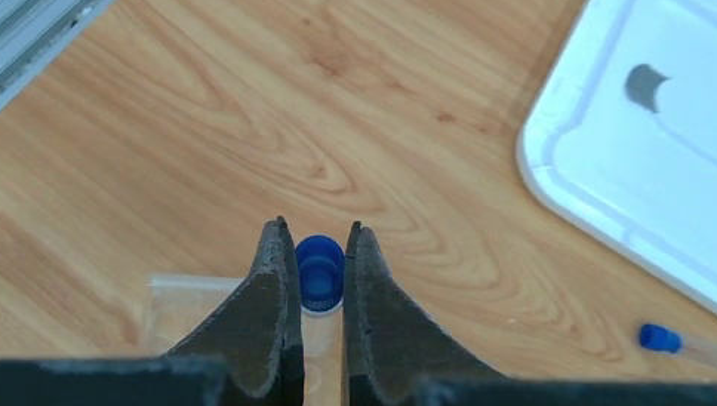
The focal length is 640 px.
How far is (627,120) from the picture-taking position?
367 millimetres

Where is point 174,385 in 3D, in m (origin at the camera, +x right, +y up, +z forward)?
(-0.010, -0.010, 0.034)

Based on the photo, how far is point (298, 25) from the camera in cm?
34.0

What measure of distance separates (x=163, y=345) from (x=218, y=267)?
41 millimetres

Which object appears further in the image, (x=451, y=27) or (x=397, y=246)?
(x=451, y=27)

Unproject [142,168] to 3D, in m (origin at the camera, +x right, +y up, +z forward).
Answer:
(-0.102, 0.017, 0.297)

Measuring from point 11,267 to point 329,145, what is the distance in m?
0.156

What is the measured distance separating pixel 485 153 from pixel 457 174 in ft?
0.070

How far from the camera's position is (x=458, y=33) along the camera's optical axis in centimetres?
36.3

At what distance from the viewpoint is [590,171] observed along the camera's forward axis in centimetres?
34.7

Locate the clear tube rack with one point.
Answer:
[190,304]

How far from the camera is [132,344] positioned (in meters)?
0.274

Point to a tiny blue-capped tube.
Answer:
(319, 271)

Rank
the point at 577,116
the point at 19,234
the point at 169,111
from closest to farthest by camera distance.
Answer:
1. the point at 19,234
2. the point at 169,111
3. the point at 577,116

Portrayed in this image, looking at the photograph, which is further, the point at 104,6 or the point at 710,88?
the point at 710,88

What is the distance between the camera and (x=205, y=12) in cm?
32.9

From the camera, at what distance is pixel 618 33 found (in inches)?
15.09

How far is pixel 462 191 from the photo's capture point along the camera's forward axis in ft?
1.092

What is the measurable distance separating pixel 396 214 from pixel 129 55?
15.5 cm
